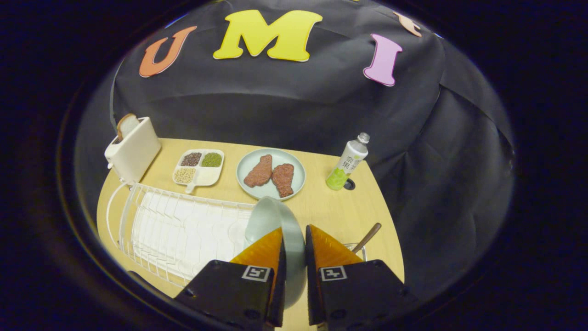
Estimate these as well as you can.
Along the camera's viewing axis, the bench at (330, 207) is 41.4 centimeters out.
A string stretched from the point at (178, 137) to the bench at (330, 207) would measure 77.2 centimeters.
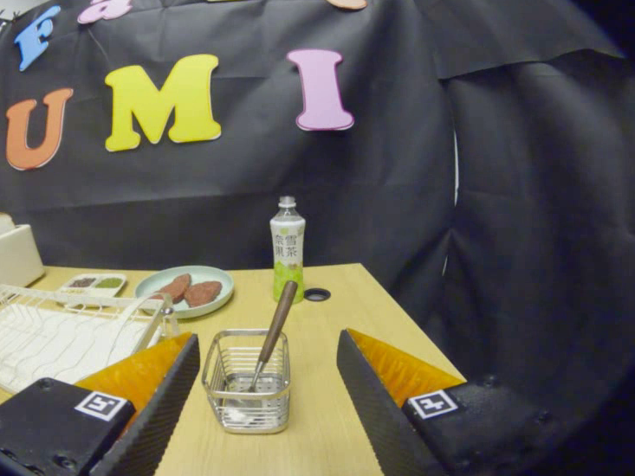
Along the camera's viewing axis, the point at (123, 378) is 7.8 centimeters out.
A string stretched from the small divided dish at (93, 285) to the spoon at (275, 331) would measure 51.3 centimeters.
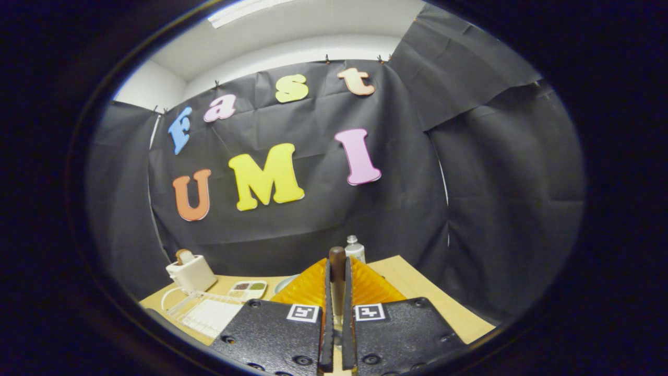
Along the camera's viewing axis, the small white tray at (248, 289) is 48.6 centimeters out.
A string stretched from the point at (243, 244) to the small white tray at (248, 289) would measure 28.8 centimeters.
